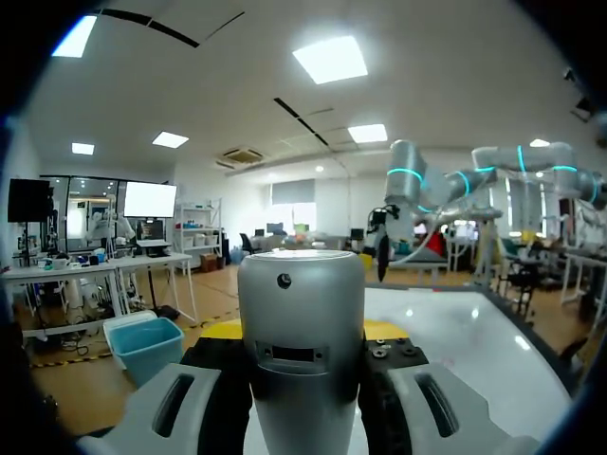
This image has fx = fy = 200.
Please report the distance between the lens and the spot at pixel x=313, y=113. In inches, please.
99.0 in
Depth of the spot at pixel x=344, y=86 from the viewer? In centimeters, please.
185.6 cm
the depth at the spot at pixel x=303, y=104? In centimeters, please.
227.8 cm
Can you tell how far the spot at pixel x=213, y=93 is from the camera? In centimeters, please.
178.9 cm
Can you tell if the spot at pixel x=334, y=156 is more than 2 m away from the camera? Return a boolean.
true
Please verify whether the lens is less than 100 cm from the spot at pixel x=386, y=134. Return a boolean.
false
